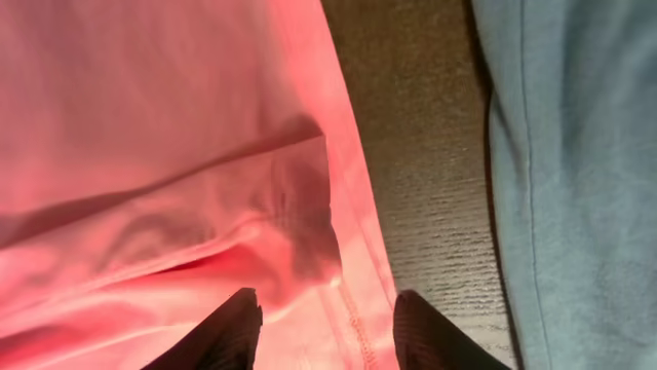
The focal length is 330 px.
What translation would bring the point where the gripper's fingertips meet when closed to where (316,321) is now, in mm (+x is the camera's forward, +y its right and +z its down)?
(52, -4, 26)

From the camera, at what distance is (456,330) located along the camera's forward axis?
0.068 m

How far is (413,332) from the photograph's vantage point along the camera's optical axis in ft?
0.259

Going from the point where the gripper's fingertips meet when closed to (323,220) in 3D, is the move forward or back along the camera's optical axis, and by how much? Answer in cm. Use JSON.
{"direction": "forward", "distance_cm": 4.0}

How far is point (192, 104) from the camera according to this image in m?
0.129

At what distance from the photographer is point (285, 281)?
0.454ft

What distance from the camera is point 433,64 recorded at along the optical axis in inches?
4.85

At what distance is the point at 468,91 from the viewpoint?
4.93 inches

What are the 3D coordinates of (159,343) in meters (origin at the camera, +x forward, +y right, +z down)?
(0.151, -0.076, 0.073)

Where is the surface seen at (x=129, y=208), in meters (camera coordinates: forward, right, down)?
(0.138, -0.082, 0.010)

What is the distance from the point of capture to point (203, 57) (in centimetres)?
12.5

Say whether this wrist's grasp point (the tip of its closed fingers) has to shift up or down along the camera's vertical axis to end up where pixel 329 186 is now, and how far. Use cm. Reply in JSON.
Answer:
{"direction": "up", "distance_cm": 3.4}

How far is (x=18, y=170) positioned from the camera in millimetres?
136

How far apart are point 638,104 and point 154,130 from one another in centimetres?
17.9

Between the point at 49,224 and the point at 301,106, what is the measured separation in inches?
4.70

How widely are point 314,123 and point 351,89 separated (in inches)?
0.74

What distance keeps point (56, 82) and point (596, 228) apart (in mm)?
218

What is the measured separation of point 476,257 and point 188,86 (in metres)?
0.136

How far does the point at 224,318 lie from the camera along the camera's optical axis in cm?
7.3

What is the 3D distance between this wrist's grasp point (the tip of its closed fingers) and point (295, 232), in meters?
0.044

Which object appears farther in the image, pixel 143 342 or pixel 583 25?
pixel 143 342

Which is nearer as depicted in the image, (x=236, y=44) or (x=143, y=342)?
(x=236, y=44)

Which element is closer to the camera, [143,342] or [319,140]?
[319,140]

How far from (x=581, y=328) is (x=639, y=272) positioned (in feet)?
0.103

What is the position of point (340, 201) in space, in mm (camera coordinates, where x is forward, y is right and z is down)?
(134, 6, 7)
